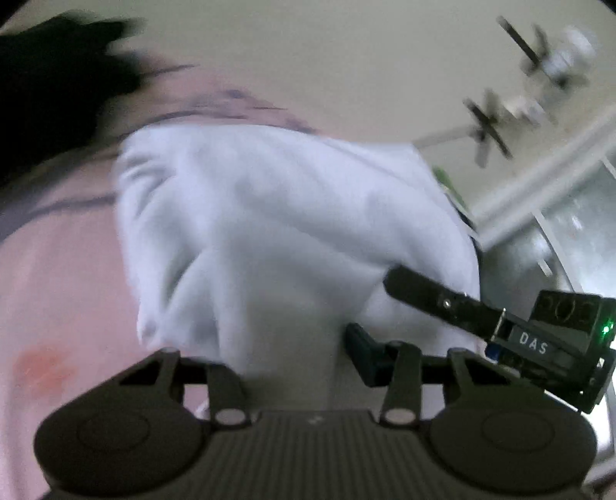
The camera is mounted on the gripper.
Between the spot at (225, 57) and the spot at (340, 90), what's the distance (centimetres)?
Around 19.9 centimetres.

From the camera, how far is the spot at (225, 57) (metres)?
Around 0.342 metres.

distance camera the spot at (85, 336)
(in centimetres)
Around 11.0 centimetres.

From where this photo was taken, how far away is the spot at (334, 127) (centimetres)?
Around 49.0 centimetres.

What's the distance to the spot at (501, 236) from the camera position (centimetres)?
Around 69.4 centimetres.

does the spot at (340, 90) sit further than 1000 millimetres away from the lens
No.

